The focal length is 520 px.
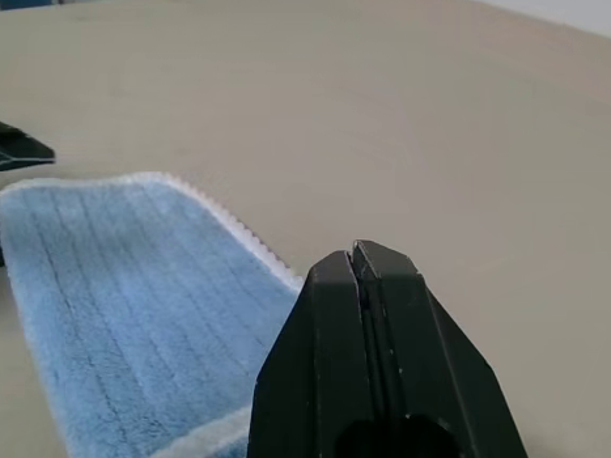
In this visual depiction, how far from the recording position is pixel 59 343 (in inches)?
8.13

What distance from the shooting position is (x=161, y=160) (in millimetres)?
334

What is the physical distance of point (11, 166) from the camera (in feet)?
0.801

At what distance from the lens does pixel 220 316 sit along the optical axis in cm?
21.9

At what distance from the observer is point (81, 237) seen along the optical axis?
10.24 inches

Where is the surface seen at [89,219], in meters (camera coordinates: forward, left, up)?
(0.273, 0.114, 0.005)

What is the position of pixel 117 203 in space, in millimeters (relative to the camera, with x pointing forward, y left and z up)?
(285, 104, 14)

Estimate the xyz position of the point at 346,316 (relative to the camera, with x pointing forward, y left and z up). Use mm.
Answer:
(69, -5, -12)

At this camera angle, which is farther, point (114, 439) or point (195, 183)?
point (195, 183)

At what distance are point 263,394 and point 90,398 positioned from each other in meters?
0.147

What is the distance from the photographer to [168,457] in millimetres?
165

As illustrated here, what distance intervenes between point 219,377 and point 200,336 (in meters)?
0.023

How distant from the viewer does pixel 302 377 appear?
0.208 feet

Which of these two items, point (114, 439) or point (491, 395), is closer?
point (491, 395)

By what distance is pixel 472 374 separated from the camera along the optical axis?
0.064 meters

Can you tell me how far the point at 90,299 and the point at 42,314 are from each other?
0.067ft

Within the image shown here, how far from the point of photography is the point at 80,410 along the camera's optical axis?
18.1 cm

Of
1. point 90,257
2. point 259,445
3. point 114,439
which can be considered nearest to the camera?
point 259,445

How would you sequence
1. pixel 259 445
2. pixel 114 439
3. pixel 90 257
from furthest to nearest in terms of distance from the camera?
1. pixel 90 257
2. pixel 114 439
3. pixel 259 445

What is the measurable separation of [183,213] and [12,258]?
0.085m

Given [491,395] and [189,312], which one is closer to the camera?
[491,395]

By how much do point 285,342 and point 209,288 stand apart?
168 millimetres
